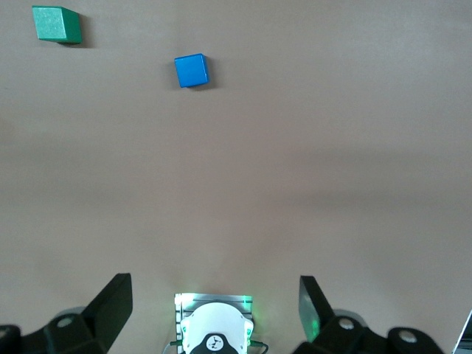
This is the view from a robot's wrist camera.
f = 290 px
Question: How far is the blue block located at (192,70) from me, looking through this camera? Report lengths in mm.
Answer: 493 millimetres

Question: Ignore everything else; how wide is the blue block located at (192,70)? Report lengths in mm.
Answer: 53 millimetres

